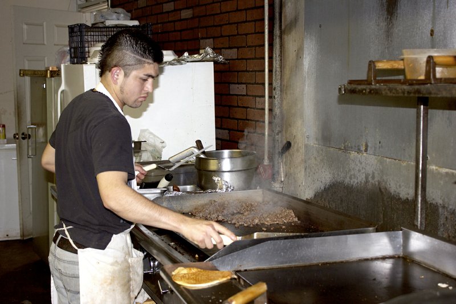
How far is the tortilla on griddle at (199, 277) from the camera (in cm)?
194.7
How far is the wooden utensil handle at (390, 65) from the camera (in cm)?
199.7
